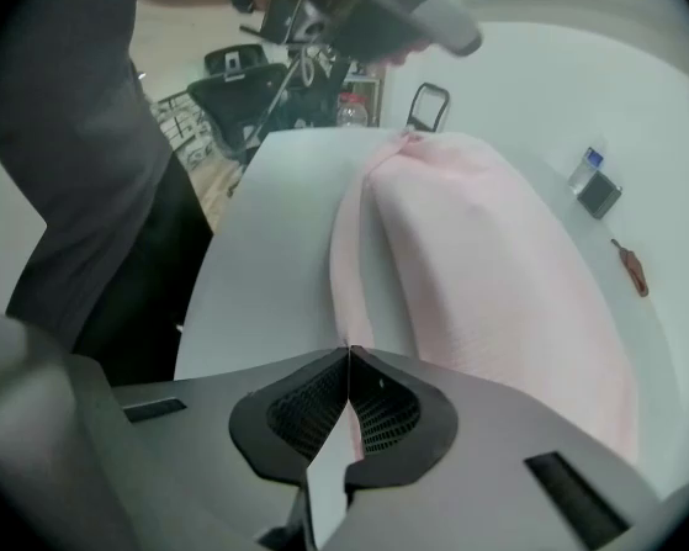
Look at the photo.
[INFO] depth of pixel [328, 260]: 17.5 cm.
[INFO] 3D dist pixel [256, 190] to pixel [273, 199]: 3.9 cm.
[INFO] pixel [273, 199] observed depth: 22.5 cm.
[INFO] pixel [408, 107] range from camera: 123.6 cm.
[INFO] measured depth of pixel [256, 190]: 23.7 cm.
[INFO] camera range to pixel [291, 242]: 18.8 cm.
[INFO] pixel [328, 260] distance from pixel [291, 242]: 4.7 cm.
